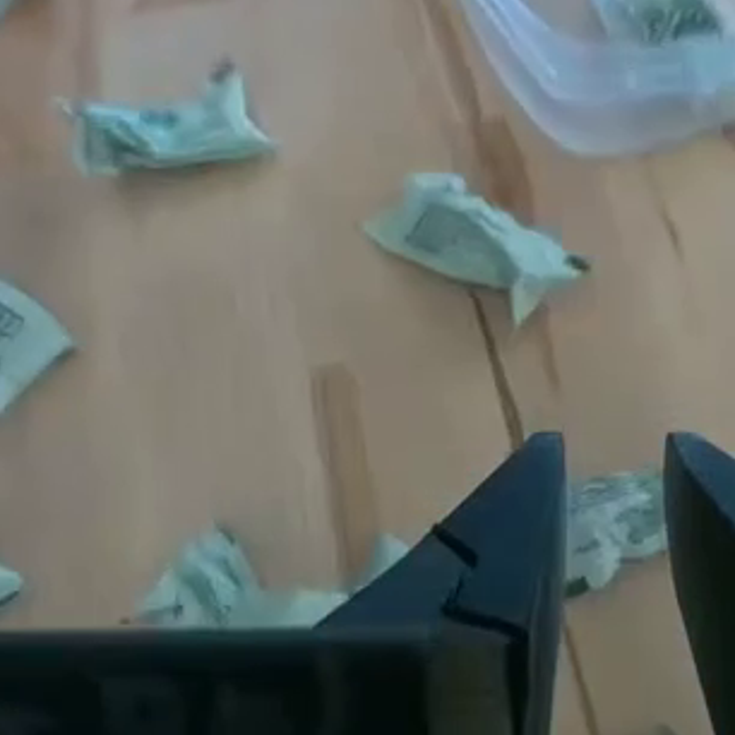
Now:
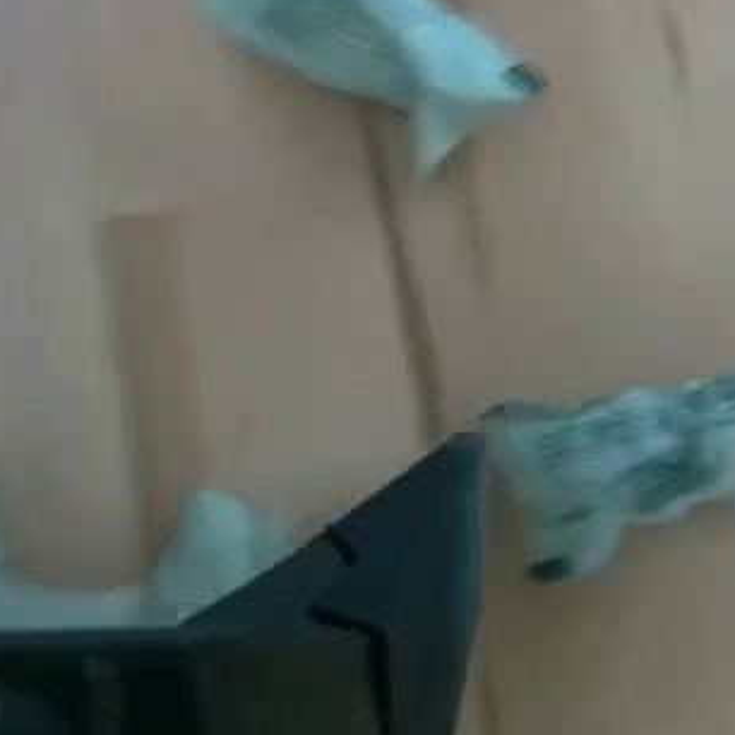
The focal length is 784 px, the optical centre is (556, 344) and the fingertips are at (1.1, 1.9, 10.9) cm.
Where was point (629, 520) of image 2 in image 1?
[624, 551]
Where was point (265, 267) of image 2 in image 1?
[415, 393]
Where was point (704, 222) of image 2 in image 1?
[704, 349]
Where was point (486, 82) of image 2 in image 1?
[555, 268]
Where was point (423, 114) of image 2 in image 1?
[516, 290]
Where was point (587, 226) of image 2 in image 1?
[624, 356]
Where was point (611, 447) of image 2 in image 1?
[606, 501]
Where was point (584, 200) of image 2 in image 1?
[622, 339]
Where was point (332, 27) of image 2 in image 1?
[457, 240]
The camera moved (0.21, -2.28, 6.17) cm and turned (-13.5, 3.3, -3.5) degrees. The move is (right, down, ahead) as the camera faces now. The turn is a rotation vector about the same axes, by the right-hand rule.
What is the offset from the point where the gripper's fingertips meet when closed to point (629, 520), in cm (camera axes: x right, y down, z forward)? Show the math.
Same point in image 1: (624, 551)
Lens distortion: small
With the camera's turn undone = (624, 551) rotated by (13.5, -3.3, 3.5) degrees = (570, 364)
Parallax in y = 364 - 520 = -156 px
Pixels from centre = 364 - 344 = 20 px
Depth = (focal length * move down - pixels from centre * move ahead) / parallax = (784 * (-2.28) - 20 * 6.17) / (-156) = (-1787.52 - 123.4) / (-156) = -1910.92 / (-156) = 12.2 cm
Right of the camera = (x - centre x) * depth / focal length = (629 - 556) * 12.2 / 784 = 1.1 cm
Down from the camera = (y - centre y) * depth / focal length = (520 - 344) * 12.2 / 784 = 2.7 cm
Offset = (right, down, depth) - fingertips = (1.1, 2.7, 12.2) - (1.1, 1.9, 10.9) = (0.0, 0.8, 1.3) cm
Between the fingers? maybe
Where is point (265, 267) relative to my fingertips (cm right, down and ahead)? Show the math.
Same point in image 1: (415, 393)
Lens distortion: small
With the camera's turn undone = (415, 393) rotated by (13.5, -3.3, 3.5) degrees = (368, 196)
Parallax in x = 368 - 265 = 103 px
Pixels from centre = 368 - 556 = -188 px
Depth = (focal length * move right - pixels from centre * move ahead) / parallax = (784 * 0.21 - (-188) * 6.17) / 103 = (164.64 - (-1159.96)) / 103 = 1324.6 / 103 = 12.9 cm
Right of the camera = (x - centre x) * depth / focal length = (265 - 556) * 12.9 / 784 = -4.8 cm
Down from the camera = (y - centre y) * depth / focal length = (267 - 344) * 12.9 / 784 = -1.3 cm
Offset = (right, down, depth) - fingertips = (-4.8, -1.3, 12.9) - (1.1, 1.9, 10.9) = (-5.9, -3.2, 2.0) cm
Between the fingers? no
